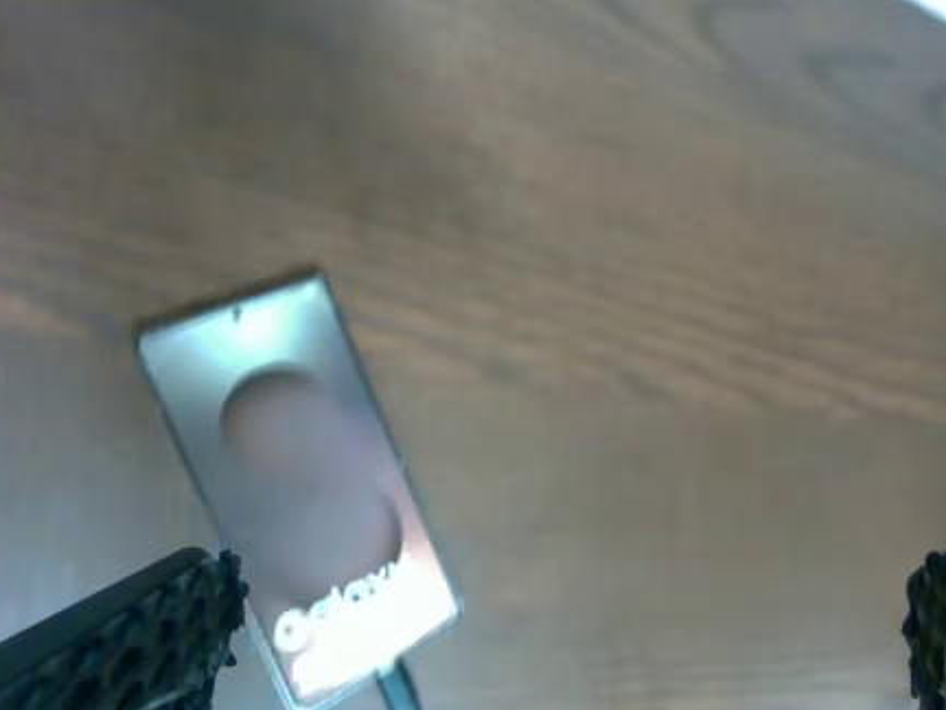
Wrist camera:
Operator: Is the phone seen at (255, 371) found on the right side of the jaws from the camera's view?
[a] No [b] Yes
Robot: a
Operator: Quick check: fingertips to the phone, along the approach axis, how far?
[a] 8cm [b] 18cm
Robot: b
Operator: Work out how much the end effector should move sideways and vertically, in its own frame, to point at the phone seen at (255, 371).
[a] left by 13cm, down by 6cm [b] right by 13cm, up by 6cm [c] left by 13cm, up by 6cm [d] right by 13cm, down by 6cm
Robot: a
